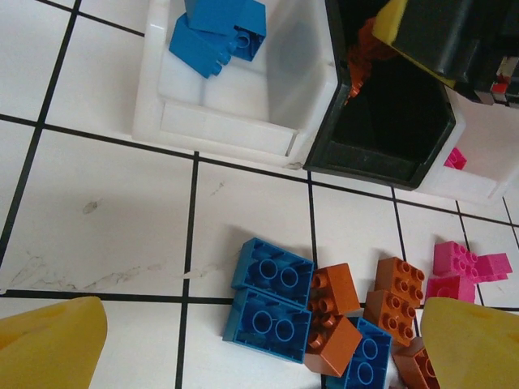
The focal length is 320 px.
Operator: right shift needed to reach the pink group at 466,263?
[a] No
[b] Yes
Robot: b
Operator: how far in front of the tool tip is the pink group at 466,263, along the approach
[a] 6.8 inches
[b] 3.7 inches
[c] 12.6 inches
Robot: a
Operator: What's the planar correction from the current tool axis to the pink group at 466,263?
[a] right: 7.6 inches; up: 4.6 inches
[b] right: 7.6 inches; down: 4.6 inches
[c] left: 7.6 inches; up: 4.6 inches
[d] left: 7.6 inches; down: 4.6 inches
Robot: b
